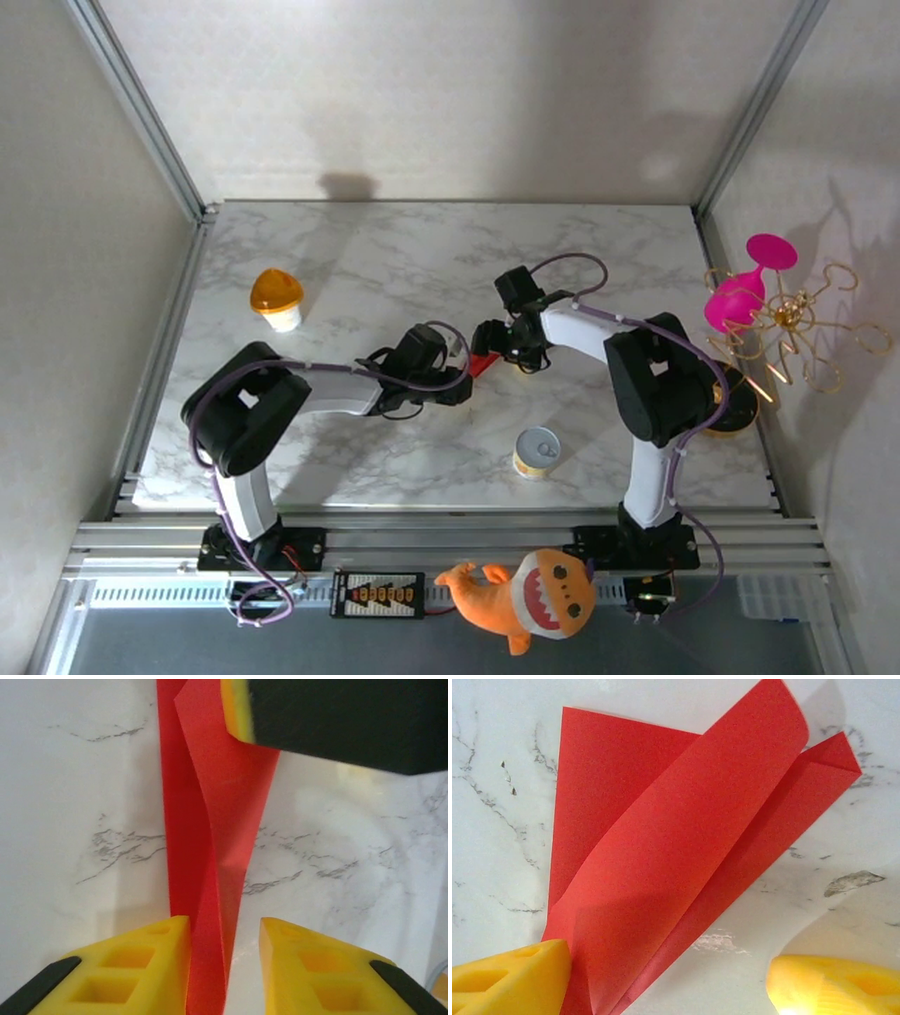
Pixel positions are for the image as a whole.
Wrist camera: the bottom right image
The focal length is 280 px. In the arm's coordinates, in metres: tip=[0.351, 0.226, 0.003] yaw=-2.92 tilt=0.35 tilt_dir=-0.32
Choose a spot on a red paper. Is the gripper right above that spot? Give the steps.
Red paper: pixel (683, 854)
Going straight down, the gripper lands at: (677, 955)
Offset right in the picture ≈ 0.005 m
Offset up in the picture ≈ 0.039 m
Picture right, in the arm's axes = (cos(yaw), sin(yaw)) = (cos(-2.92), sin(-2.92)) = (-0.976, -0.220)
Picture up, in the arm's axes = (-sin(yaw), cos(yaw)) = (0.220, -0.976)
Move = offset right * picture right + offset up * picture up = 0.005 * (-0.976, -0.220) + 0.039 * (0.220, -0.976) = (0.004, -0.039) m
Goal = tip + move = (0.351, 0.226) + (0.004, -0.039) = (0.355, 0.187) m
Distance to move = sqrt(0.004^2 + (-0.039)^2) = 0.039 m
Lined up (within 0.02 m)? 0.039 >= 0.02, so no
